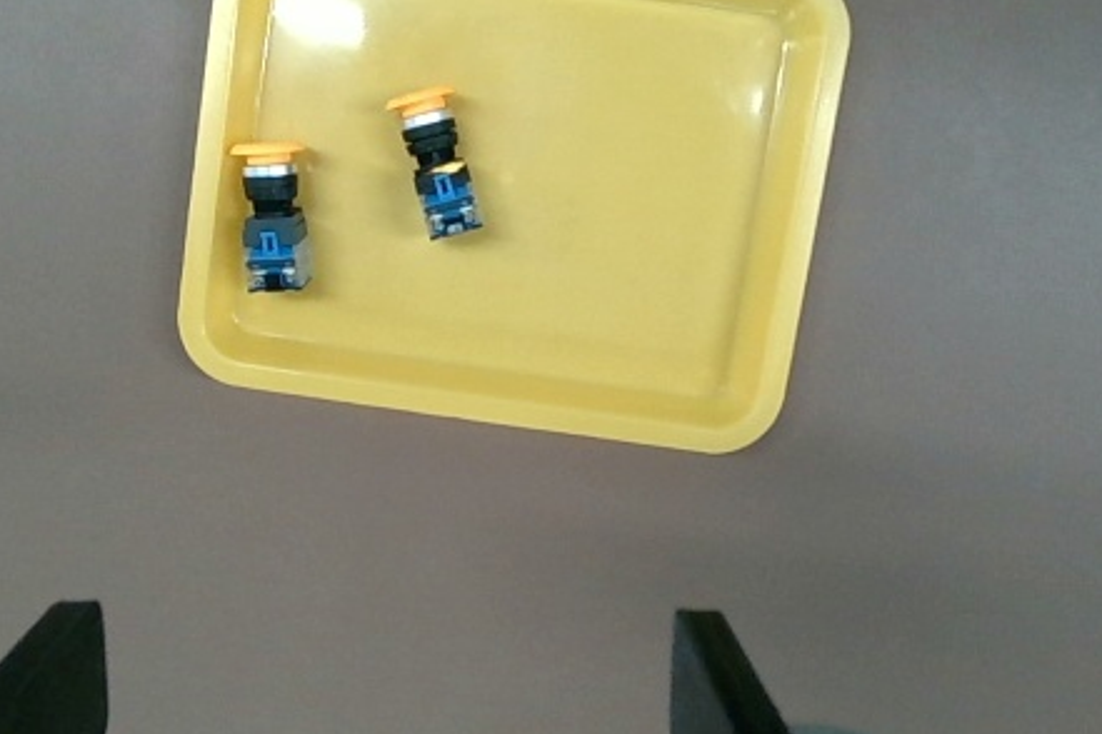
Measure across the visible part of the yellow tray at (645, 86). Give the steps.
True size: about 33.4 cm
Edge pixels: (201, 128), (815, 217)
Apparent size = sqrt((815 - 201)^2 + (217 - 128)^2) = 620 px
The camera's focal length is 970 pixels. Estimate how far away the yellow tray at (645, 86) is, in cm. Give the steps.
Depth = focal length * true size / apparent size = 970 * 33.4 / 620 = 52.3 cm
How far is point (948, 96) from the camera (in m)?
0.536
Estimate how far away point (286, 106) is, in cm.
54.0
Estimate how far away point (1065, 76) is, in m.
0.534
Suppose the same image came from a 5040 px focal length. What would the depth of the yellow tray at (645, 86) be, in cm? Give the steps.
Depth = focal length * true size / apparent size = 5040 * 33.4 / 620 = 271.5 cm
